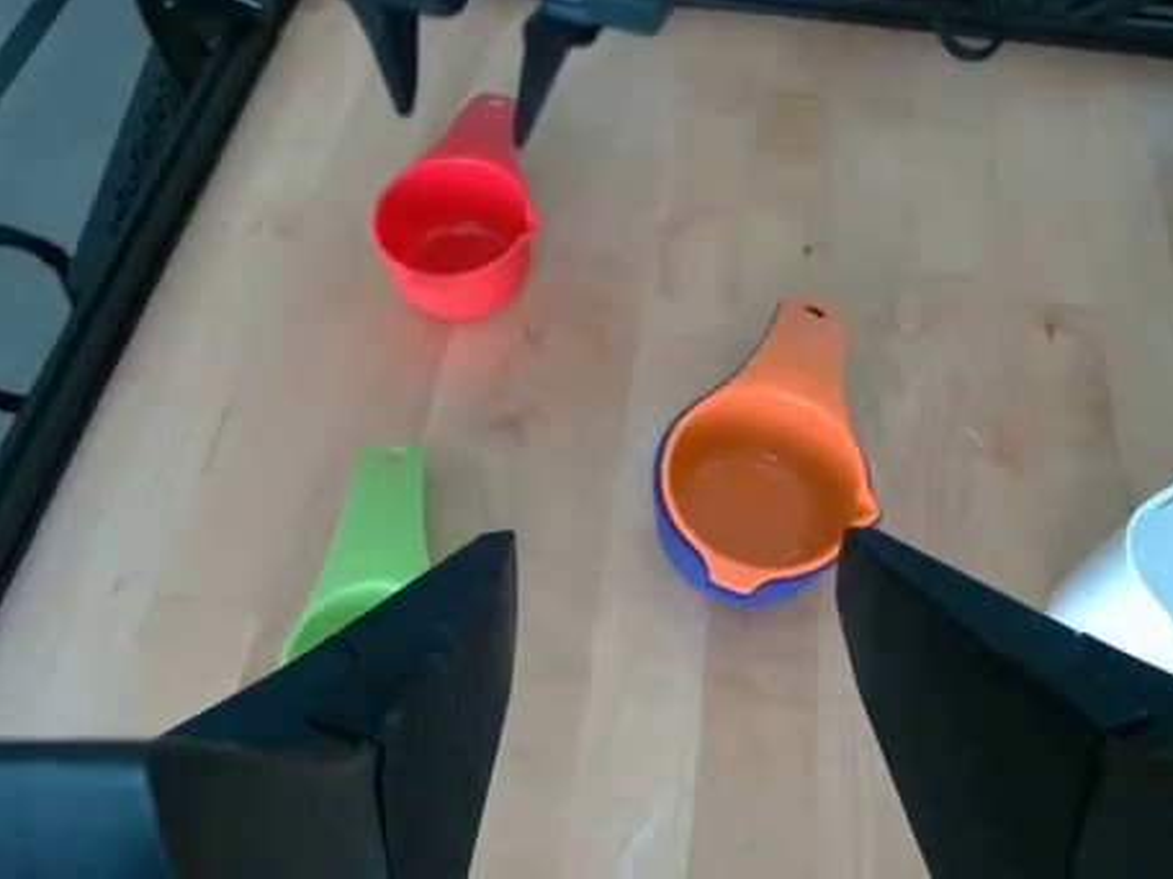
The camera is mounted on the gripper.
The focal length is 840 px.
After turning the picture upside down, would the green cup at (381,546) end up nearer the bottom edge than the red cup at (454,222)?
No.
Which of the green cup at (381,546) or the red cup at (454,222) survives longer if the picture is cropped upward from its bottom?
The red cup.
